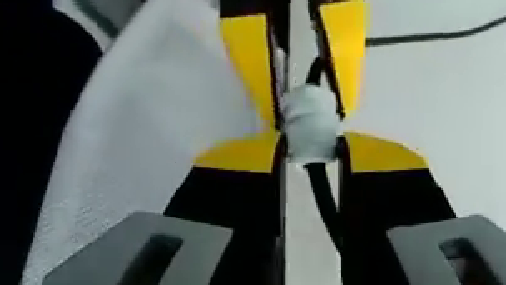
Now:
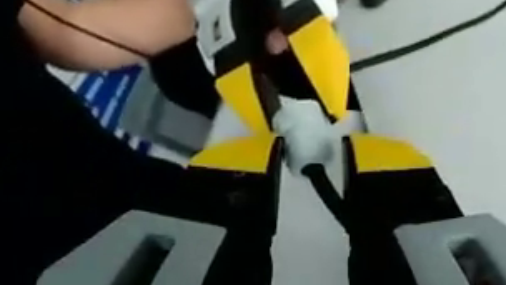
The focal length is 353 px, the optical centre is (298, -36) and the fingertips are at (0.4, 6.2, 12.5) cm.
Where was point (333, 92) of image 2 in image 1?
[351, 87]
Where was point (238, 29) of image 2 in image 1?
out of view
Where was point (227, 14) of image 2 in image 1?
out of view
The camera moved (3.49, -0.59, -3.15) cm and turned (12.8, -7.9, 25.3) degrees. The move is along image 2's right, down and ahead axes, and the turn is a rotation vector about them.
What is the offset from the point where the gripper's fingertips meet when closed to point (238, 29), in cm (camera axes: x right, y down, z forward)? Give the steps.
Same point in image 1: out of view, so can't triangulate
Estimated depth ~ 19.3 cm
Right of the camera = (x - centre x) * depth / focal length = (238 - 298) * 19.3 / 353 = -3.3 cm
Down from the camera = (y - centre y) * depth / focal length = (29 - (-36)) * 19.3 / 353 = 3.6 cm
Offset = (right, down, depth) - fingertips = (-3.3, 3.6, 19.3) - (0.4, 6.2, 12.5) = (-3.7, -2.6, 6.8) cm
Would the fingertips close on that exact spot? no
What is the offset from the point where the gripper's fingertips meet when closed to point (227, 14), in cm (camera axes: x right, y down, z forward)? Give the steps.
Same point in image 1: out of view, so can't triangulate
Estimated depth ~ 20.7 cm
Right of the camera ~ -4.3 cm
Down from the camera ~ 3.0 cm
Offset = (right, down, depth) - fingertips = (-4.3, 3.0, 20.7) - (0.4, 6.2, 12.5) = (-4.7, -3.2, 8.2) cm
Would the fingertips close on that exact spot? no
